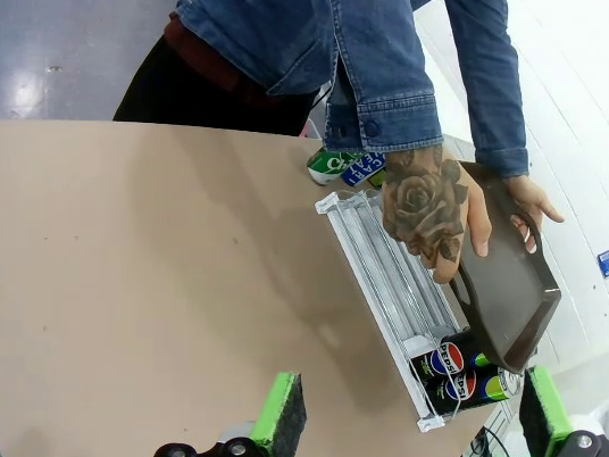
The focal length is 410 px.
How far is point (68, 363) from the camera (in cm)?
28.3
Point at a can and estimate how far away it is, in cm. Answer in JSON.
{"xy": [325, 166], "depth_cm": 61.5}
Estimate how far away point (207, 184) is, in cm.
47.9
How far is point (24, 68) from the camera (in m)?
1.167
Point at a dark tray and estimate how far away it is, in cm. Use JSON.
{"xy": [507, 292], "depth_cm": 59.0}
